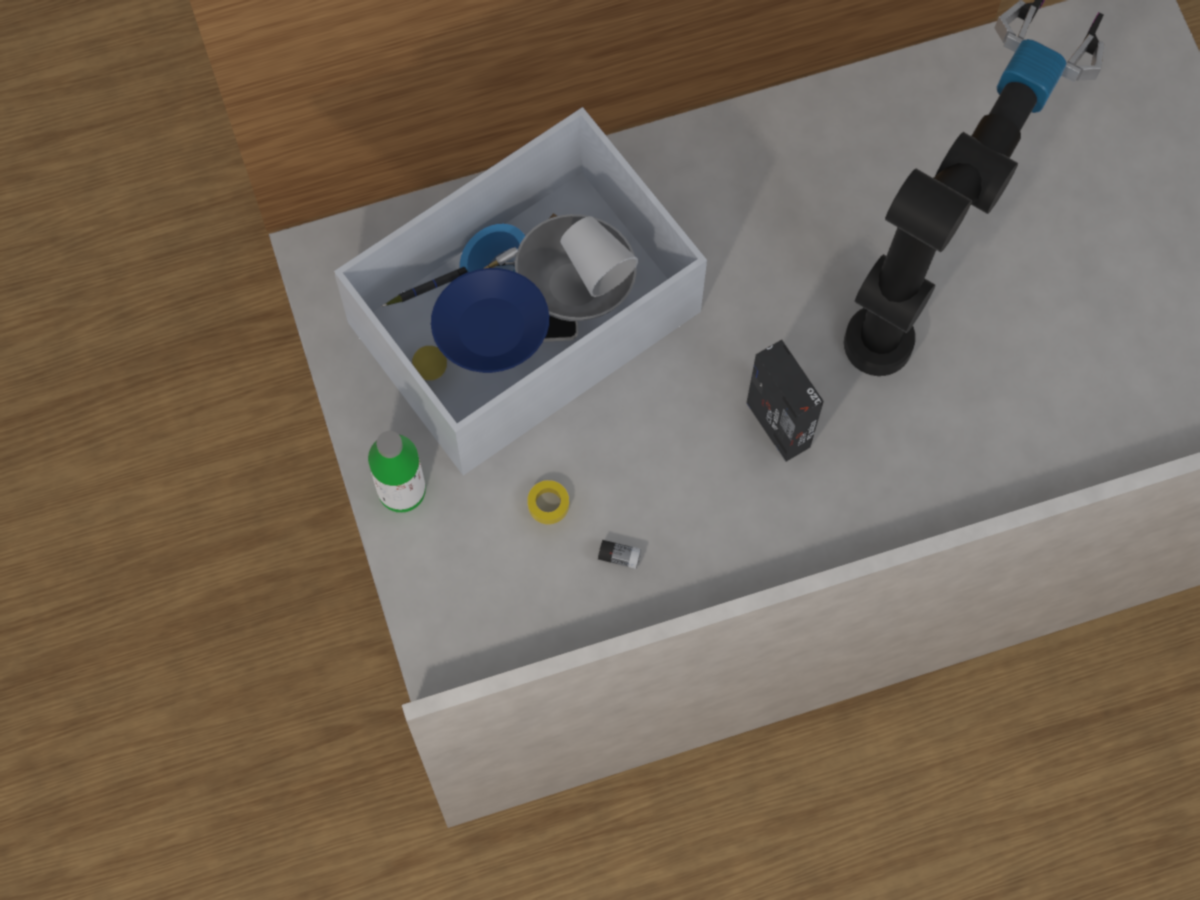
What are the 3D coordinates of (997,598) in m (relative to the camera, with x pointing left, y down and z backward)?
(-0.552, 0.206, -3.117)

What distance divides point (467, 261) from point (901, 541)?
0.66m

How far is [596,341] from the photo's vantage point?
108.57 inches

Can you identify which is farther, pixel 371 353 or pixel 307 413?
pixel 307 413

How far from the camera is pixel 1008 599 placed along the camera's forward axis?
314.9 centimetres

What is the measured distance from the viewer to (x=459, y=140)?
364.9 cm

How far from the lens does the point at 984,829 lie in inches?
134.67

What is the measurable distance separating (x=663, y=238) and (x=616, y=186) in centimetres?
10.2

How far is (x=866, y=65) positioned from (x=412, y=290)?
2.319ft

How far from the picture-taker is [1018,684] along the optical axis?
3.49 metres

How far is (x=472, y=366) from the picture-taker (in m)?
2.75

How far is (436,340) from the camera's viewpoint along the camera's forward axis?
276.6 centimetres

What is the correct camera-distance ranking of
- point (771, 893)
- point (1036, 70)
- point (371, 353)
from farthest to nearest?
point (771, 893) → point (371, 353) → point (1036, 70)

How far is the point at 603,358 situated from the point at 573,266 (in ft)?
0.44

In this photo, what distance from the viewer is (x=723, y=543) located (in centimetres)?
283.3

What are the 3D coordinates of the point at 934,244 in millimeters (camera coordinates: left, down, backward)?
(-381, -234, -2557)

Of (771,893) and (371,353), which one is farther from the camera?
(771,893)

